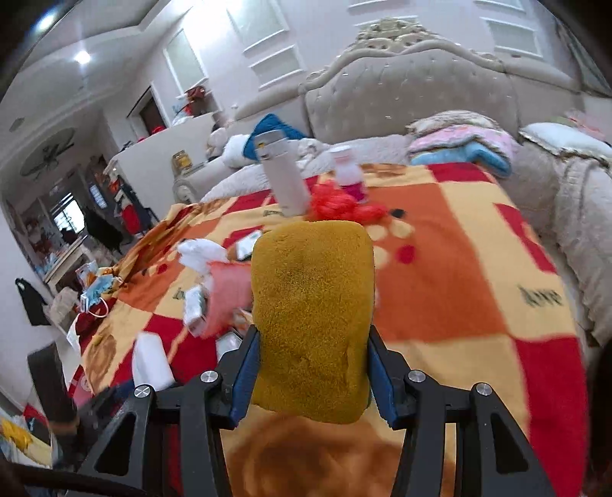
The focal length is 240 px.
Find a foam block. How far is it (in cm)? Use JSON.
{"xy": [151, 359], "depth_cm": 18.5}
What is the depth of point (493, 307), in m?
0.167
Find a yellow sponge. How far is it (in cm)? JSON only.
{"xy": [312, 317], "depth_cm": 10.7}
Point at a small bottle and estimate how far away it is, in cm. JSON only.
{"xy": [348, 172], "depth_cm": 37.5}
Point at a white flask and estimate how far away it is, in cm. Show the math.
Position in the image: (285, 172)
Endpoints: (267, 180), (298, 167)
Apparent span = √((298 − 267)² + (180 − 167)²) = 34 px
Real span ≈ 6.1 cm
Distance = focal length × real span ÷ apparent span = 240 × 6.1 ÷ 34 = 43.1 cm
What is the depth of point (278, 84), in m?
1.494
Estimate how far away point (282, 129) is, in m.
1.544
